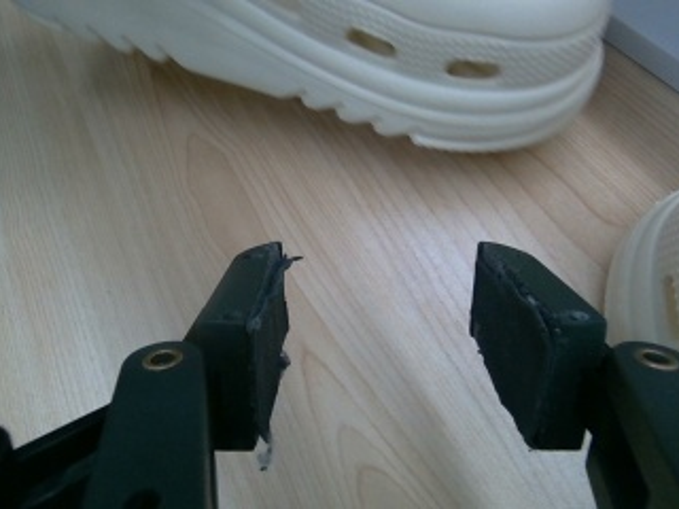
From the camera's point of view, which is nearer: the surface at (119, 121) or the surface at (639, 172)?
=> the surface at (639, 172)
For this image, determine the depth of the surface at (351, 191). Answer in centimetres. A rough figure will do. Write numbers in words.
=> twenty-one centimetres
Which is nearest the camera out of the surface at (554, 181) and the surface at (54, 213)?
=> the surface at (554, 181)
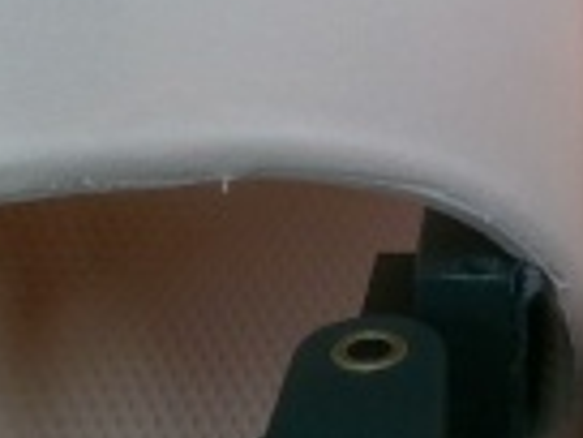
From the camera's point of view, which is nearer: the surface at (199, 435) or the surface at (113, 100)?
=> the surface at (113, 100)
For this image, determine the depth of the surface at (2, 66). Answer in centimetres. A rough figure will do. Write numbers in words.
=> nine centimetres
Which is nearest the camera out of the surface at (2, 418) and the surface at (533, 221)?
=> the surface at (533, 221)
